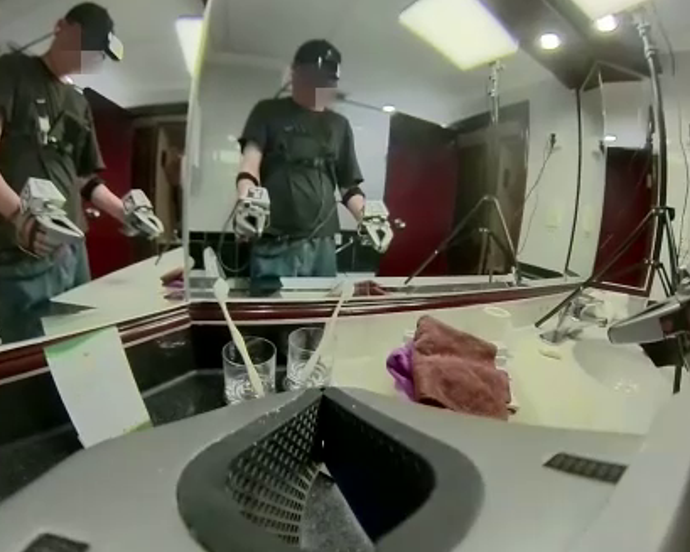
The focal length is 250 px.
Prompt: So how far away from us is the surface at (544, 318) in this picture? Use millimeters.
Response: Approximately 736 millimeters

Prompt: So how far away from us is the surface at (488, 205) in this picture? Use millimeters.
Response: Approximately 967 millimeters

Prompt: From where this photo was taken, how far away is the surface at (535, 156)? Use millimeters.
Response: Approximately 1349 millimeters

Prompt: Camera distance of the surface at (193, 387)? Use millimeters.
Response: Approximately 356 millimeters

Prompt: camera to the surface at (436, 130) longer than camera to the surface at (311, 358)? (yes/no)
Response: Yes

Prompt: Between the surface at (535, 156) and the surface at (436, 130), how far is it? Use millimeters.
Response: Approximately 862 millimeters

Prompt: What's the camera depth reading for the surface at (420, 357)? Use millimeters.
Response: Approximately 354 millimeters

